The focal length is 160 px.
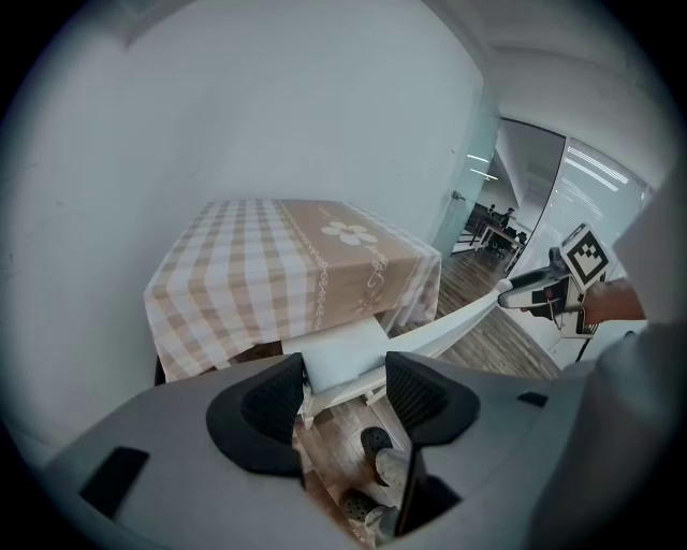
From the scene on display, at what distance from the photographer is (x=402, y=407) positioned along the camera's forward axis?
0.073m

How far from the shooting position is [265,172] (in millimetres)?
658

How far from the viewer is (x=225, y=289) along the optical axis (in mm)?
239

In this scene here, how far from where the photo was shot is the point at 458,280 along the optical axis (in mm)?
1912

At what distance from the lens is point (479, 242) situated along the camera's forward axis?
324.6cm

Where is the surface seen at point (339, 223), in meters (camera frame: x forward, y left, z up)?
(0.553, 0.012, 0.177)

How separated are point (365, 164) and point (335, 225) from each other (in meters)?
0.632

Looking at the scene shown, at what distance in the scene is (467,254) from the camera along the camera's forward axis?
2901 mm

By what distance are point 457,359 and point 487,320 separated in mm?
820

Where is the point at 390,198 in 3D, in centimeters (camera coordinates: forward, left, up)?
(111.5, -35.0, 56.8)

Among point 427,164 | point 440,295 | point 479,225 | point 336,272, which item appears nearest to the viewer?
point 336,272

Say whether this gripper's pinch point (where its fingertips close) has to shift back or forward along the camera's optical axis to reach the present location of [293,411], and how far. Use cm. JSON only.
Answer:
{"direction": "back", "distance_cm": 3.5}

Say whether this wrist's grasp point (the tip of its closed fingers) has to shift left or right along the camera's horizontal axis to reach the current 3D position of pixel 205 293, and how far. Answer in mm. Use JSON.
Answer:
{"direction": "left", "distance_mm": 240}

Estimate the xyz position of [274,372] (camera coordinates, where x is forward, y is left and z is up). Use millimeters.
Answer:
(67, 33, -47)

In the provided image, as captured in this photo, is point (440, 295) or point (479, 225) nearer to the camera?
point (440, 295)

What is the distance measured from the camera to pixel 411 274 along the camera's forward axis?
502mm

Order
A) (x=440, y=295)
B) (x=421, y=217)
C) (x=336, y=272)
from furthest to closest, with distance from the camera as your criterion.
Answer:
(x=440, y=295) → (x=421, y=217) → (x=336, y=272)

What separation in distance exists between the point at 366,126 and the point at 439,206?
114.4 cm

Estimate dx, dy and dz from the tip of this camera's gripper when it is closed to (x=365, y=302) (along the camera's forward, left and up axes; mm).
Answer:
(356, -57, -30)

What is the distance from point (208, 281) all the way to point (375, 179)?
1075 mm

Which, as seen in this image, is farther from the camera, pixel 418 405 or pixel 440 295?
pixel 440 295

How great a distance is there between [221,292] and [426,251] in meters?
0.567

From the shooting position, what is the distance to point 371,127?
2.439 feet

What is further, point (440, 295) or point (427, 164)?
point (440, 295)

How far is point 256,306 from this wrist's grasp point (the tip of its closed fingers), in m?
0.256

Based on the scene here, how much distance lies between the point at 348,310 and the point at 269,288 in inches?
9.42

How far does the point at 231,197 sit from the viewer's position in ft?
2.097
